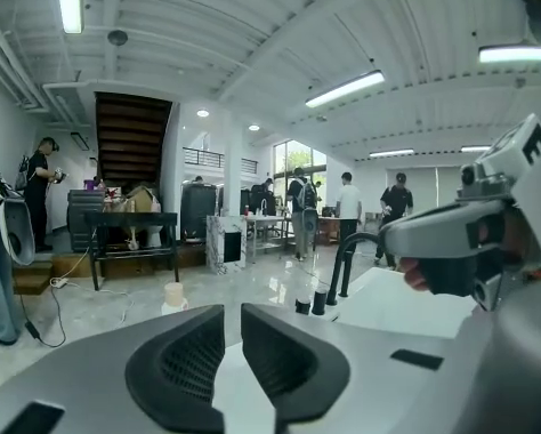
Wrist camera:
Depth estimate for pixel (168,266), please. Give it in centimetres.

215.7

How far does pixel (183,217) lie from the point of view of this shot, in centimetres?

264.2

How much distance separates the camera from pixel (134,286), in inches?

58.1

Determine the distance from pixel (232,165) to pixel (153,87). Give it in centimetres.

174.4

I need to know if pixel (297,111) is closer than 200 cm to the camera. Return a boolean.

False

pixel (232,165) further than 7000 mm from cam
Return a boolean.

False

